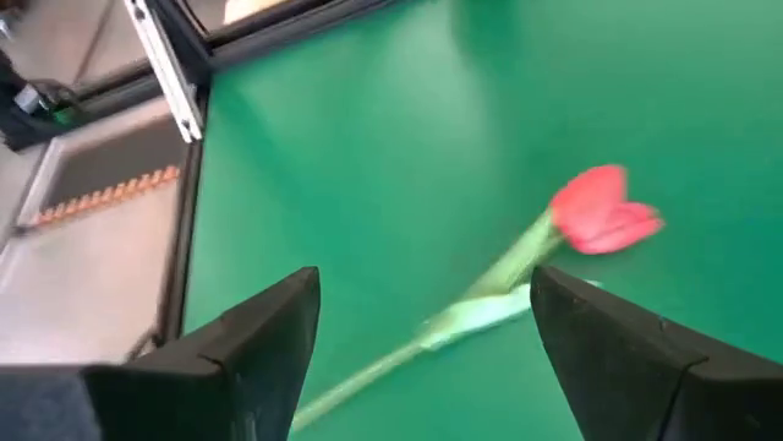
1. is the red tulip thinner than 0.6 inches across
No
